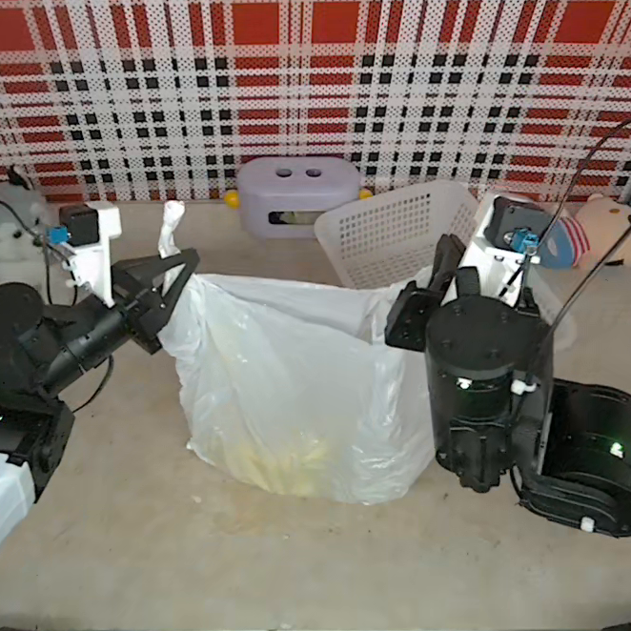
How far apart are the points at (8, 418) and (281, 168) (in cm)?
68.3
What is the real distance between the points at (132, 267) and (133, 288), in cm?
3.7
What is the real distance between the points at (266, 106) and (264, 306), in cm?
54.8
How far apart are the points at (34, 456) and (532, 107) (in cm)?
94.0
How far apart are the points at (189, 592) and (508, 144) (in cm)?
87.0
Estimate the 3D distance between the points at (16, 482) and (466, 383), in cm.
35.6
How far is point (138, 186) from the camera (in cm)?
126.3
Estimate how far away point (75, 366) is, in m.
0.630
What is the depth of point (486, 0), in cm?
99.0
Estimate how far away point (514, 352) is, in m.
0.387
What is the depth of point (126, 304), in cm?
61.8
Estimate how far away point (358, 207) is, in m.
1.107
